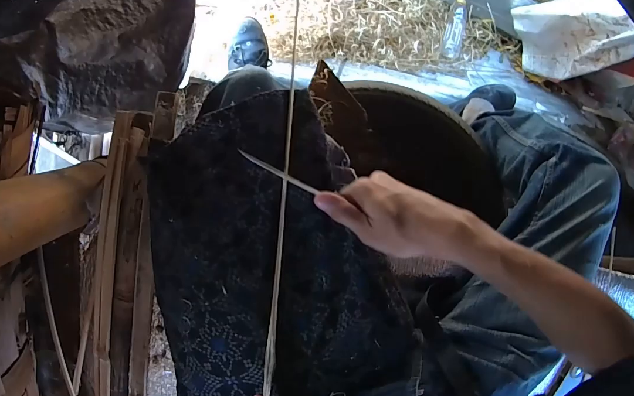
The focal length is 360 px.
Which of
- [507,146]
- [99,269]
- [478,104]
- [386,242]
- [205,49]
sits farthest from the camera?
[205,49]

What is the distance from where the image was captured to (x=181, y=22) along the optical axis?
0.51m

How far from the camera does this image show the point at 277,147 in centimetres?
35.3

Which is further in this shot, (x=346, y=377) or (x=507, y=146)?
(x=507, y=146)

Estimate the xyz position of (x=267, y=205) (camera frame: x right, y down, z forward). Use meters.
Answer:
(-0.046, 0.008, 0.336)

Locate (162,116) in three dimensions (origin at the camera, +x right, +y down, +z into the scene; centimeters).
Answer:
(-18.2, -9.5, 39.2)

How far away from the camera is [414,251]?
12.30 inches

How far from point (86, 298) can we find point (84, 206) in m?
0.20

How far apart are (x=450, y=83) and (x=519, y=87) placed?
0.27m

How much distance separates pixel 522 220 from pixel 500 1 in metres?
0.80

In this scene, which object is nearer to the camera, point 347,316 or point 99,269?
point 347,316

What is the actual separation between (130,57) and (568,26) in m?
1.09

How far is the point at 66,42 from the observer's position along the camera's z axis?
0.51m

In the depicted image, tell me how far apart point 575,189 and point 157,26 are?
2.293 ft

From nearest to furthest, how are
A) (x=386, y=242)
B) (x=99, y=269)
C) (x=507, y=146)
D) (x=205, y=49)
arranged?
(x=386, y=242) → (x=99, y=269) → (x=507, y=146) → (x=205, y=49)

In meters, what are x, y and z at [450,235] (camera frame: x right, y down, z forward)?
(0.117, 0.034, 0.297)

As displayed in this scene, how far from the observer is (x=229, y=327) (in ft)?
1.04

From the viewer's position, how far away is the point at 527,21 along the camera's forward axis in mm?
834

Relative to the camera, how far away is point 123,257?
42.8cm

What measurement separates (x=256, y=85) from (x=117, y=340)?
0.42 m

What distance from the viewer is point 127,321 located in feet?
1.47

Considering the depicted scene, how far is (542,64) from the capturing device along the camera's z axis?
2.959ft

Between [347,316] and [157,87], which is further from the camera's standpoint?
[157,87]
